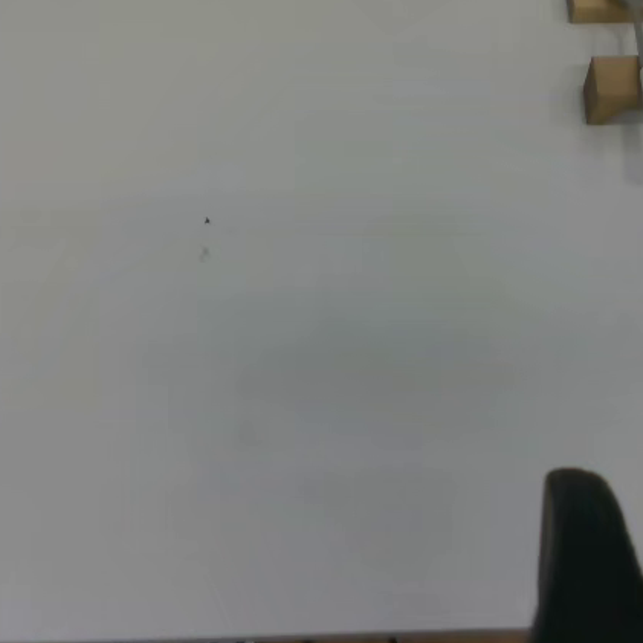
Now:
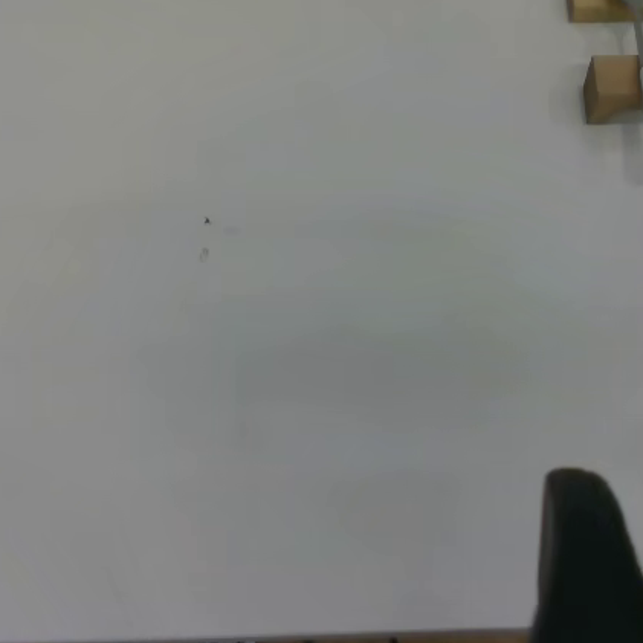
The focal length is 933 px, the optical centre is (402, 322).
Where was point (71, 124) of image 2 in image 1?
[70, 123]
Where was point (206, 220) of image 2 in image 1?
[206, 220]
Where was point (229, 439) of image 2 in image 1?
[228, 438]
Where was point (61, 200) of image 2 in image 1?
[60, 200]
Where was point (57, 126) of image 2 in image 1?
[56, 125]
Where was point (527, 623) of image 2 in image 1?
[527, 623]
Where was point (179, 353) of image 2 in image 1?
[177, 353]
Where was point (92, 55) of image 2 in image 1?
[91, 55]
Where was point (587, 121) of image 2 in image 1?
[586, 122]
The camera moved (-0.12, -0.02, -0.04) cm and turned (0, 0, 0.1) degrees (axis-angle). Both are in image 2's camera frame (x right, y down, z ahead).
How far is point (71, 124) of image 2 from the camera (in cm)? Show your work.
Same point in image 1: (70, 123)
Lens distortion: small
With the camera's turn undone = (70, 123) rotated by (0, 0, -0.1) degrees = (70, 124)
Disparity in x = 70 - 71 = -1 px, too small to triangulate
Depth by eye ≈ 57.4 cm
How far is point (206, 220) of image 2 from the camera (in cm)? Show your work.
Same point in image 1: (206, 220)
Lens distortion: small
With the camera's turn undone = (206, 220) rotated by (0, 0, -0.1) degrees = (206, 220)
Disparity in x = 206 - 206 = 0 px, too small to triangulate
Depth by eye ≈ 54.5 cm
